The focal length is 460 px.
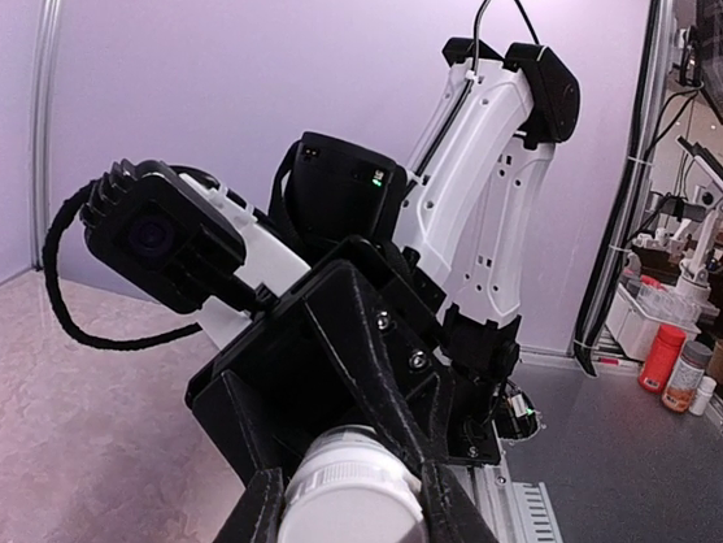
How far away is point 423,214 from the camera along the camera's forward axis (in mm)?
299

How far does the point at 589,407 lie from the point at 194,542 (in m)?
0.55

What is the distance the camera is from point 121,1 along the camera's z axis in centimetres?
60.2

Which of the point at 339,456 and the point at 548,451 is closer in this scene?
the point at 339,456

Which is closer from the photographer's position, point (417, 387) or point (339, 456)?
point (339, 456)

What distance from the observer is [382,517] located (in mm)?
75

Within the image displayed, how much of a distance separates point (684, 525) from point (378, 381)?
0.51m

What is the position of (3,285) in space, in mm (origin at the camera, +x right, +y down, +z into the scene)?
(-607, 27, 613)

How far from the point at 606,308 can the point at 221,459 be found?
62.7 cm

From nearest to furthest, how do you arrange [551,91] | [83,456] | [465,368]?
1. [551,91]
2. [83,456]
3. [465,368]

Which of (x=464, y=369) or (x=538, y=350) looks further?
(x=538, y=350)

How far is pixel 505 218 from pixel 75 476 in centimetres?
47.6

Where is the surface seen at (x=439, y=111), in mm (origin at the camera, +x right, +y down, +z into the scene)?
(60, -121, 330)

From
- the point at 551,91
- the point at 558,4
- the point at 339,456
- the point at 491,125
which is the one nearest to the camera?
the point at 339,456

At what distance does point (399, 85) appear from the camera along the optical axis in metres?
0.63

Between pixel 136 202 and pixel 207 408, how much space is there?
7.5 cm

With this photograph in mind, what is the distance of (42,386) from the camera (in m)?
0.43

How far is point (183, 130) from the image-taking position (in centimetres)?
67.1

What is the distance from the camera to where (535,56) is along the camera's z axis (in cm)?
31.5

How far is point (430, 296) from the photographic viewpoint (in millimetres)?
305

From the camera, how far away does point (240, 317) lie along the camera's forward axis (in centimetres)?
17.7

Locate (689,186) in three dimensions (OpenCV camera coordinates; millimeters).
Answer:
(572, -143, 647)

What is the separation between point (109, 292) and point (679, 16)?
3.392 feet
